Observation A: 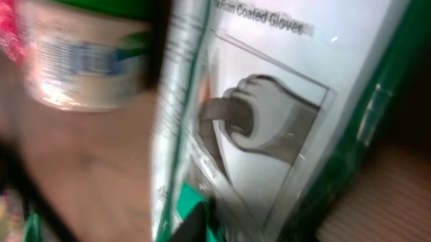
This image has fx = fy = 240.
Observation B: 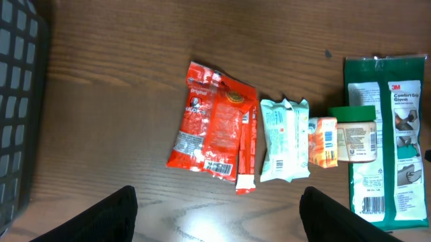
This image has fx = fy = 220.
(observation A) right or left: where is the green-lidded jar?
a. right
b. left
b
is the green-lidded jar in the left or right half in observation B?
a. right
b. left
a
